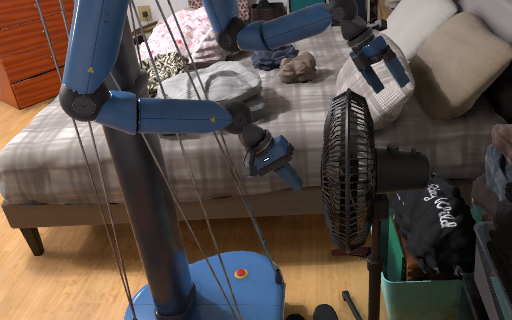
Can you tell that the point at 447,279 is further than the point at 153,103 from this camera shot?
Yes

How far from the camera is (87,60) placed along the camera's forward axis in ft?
2.99

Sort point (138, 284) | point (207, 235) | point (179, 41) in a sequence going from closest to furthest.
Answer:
point (138, 284), point (207, 235), point (179, 41)

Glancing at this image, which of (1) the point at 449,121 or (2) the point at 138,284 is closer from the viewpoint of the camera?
(1) the point at 449,121

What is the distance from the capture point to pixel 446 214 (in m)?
1.58

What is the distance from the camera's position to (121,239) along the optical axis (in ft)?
8.05

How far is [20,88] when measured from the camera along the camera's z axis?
3.98m

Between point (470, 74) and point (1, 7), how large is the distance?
3.41 m

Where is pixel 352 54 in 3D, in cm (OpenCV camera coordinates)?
(24.6, -26.9, 125.5)

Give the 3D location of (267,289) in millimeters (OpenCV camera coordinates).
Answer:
(40, 446, 1695)

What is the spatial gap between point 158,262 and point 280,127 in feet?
2.74

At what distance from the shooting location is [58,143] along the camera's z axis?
7.068ft

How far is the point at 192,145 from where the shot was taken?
2057 millimetres

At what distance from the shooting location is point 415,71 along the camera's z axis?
2.31 metres

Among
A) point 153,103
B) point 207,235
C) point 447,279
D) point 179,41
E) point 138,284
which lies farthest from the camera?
point 179,41

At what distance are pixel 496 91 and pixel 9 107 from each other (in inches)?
146.90

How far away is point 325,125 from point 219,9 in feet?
1.37

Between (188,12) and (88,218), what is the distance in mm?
1492

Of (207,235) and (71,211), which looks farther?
(207,235)

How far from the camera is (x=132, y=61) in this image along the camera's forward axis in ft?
4.04

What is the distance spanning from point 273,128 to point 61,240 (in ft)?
4.17

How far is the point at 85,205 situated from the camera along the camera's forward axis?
2.17 meters

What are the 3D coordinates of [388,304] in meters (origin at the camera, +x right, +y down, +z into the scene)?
(0.472, 0.515, 1.752)
